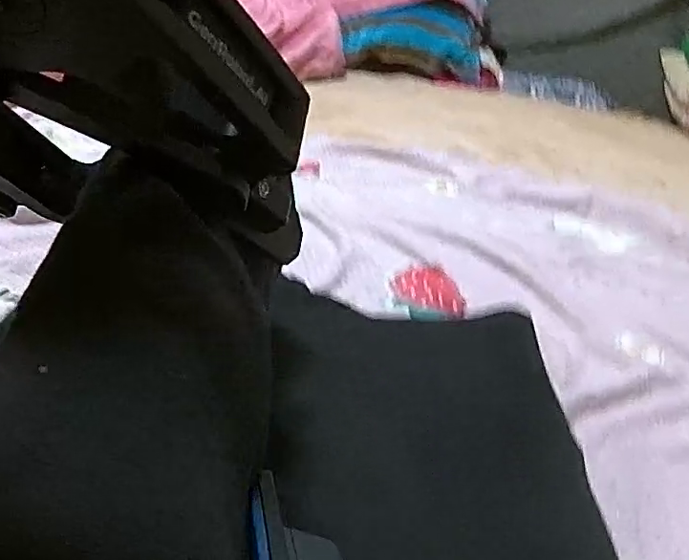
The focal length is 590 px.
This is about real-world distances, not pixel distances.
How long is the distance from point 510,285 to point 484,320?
0.11 meters

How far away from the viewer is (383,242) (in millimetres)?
414

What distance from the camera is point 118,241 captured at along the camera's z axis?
0.359 ft

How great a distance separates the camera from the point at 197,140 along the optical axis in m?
0.12

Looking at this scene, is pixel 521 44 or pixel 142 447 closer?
pixel 142 447

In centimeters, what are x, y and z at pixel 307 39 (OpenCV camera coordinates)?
(-6.6, -56.5, 129.9)

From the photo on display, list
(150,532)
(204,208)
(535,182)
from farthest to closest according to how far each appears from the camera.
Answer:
(535,182) > (204,208) > (150,532)

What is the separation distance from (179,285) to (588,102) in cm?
178.4

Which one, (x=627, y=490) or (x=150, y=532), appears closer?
(x=150, y=532)

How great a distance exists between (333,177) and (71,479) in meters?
0.50

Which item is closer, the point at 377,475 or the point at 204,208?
the point at 204,208

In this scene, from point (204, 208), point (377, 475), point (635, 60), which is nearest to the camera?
point (204, 208)

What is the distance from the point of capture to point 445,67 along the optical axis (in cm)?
153.6

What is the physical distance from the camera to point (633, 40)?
1662 millimetres

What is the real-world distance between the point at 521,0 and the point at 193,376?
6.485 feet

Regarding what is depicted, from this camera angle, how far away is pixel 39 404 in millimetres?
80

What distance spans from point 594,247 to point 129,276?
0.44 metres

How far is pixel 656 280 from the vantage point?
0.42 meters

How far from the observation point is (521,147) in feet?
2.91

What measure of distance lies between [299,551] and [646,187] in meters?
0.87

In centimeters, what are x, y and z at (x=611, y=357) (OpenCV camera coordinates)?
(15.4, 3.9, 30.8)

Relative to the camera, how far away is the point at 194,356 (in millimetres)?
103

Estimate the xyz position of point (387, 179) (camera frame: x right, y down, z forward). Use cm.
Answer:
(4.3, -9.6, 55.8)
